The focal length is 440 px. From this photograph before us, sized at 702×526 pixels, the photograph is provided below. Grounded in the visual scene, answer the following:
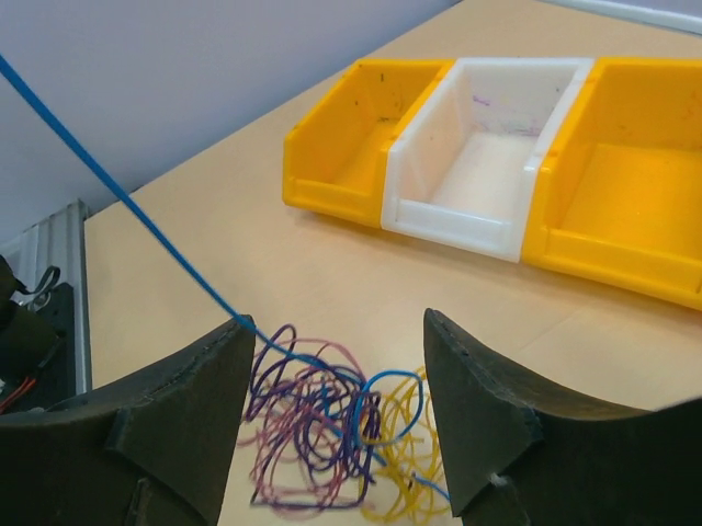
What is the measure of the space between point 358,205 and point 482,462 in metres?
0.316

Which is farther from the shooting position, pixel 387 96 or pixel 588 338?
pixel 387 96

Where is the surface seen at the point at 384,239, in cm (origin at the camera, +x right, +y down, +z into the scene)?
(2.9, -2.5, 40.2)

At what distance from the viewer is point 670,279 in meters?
0.259

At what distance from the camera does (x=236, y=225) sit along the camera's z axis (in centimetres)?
48.6

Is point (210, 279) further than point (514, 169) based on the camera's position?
Yes

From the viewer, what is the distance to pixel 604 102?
0.352 meters

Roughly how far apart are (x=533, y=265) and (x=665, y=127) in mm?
160

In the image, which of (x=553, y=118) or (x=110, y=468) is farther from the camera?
(x=553, y=118)

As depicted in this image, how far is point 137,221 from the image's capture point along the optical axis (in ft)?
1.816

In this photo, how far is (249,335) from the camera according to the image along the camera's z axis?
14.2 cm

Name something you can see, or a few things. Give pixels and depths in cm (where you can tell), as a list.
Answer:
- white bin (494, 143): 43.6 cm
- yellow bin (362, 121): 49.3 cm
- cables (329, 438)

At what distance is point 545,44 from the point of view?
524 millimetres

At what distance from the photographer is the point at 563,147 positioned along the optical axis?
295 millimetres

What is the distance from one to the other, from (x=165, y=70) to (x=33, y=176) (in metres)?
0.240

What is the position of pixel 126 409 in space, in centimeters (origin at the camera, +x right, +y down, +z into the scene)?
(-3.7, 2.3, 6.9)

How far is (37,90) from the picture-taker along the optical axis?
54.9cm

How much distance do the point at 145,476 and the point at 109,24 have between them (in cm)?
63.8
